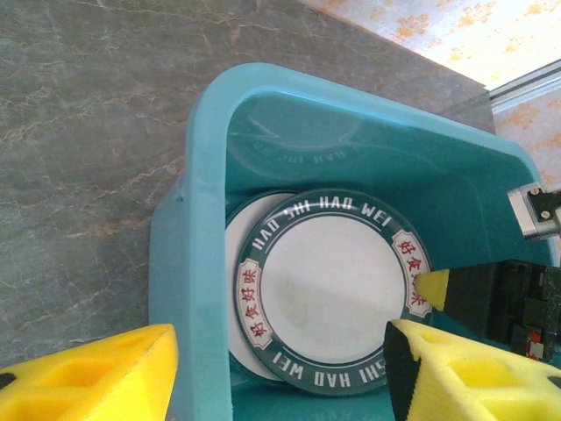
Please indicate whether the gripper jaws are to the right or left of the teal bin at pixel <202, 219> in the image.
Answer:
right
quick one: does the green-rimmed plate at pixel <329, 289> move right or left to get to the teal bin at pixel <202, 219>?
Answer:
left
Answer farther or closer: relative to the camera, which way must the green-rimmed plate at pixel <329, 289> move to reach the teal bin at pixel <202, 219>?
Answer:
closer
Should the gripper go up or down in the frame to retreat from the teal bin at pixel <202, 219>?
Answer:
down
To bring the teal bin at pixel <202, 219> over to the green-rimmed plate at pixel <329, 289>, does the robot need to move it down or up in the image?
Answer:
down
